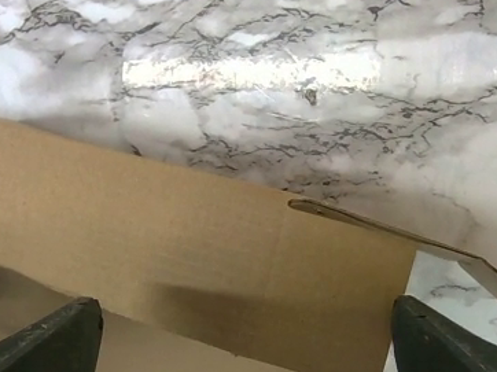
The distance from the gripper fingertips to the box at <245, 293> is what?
1.1cm.
